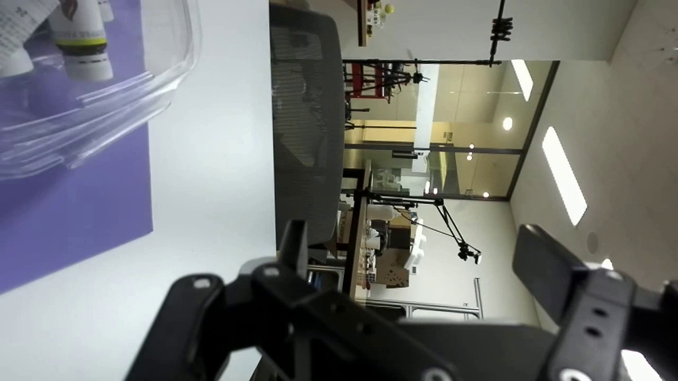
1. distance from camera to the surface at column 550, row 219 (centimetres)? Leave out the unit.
423.8
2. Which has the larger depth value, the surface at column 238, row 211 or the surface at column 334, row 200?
surface at column 334, row 200
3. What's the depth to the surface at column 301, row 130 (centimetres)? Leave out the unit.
75.2
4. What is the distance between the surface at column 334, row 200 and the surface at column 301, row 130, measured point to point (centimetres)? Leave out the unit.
17.4
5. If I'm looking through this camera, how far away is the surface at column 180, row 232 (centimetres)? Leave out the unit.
38.1
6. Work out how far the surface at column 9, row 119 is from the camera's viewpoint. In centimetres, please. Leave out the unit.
20.7
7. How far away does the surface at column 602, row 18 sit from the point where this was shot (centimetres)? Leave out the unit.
315.0
